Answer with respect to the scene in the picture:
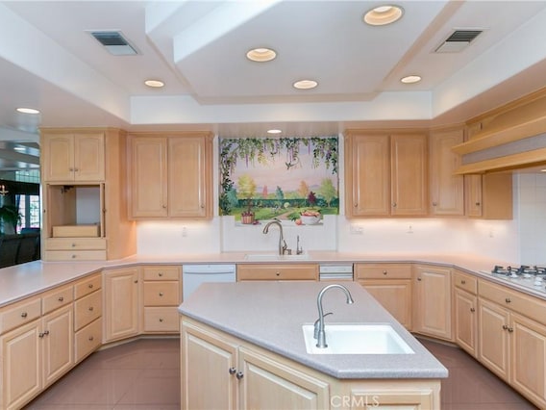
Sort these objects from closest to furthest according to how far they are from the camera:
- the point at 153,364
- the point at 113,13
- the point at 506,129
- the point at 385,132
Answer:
the point at 113,13
the point at 506,129
the point at 153,364
the point at 385,132

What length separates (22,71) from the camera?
2236 millimetres

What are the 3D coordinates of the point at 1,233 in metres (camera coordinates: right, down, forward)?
(-7.29, 0.76, 9.25)

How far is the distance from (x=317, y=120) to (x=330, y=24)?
1724 mm

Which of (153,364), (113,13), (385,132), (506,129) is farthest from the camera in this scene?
(385,132)

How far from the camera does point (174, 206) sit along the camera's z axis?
3983 mm

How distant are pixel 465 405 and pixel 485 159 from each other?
1869 mm

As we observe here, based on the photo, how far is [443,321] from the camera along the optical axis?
345 cm

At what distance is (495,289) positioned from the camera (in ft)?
8.93

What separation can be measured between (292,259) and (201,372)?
2.00m

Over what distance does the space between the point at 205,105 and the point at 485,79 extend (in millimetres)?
2570

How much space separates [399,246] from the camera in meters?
4.20

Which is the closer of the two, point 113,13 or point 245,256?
point 113,13

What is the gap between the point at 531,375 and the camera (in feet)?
7.69

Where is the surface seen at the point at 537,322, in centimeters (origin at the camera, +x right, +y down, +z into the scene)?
(177, 79, 228)

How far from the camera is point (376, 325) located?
1.72m

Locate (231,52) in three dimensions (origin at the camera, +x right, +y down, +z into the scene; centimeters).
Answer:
(-26, -96, 215)

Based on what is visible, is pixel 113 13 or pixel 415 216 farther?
pixel 415 216

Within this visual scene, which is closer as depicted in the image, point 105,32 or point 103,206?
point 105,32

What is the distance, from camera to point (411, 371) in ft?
4.08

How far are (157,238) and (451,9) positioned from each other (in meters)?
3.69

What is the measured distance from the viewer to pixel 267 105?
11.7ft

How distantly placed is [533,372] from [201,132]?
365 cm
